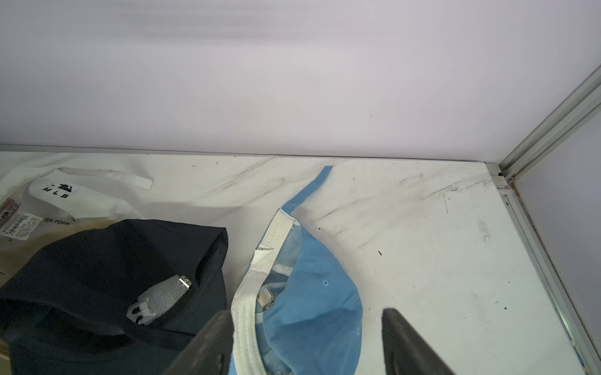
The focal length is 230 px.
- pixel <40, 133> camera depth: 48 cm.
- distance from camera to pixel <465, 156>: 47 cm.
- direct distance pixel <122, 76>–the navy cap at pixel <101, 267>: 27 cm.
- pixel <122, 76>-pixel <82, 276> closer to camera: Pixel <82, 276>.
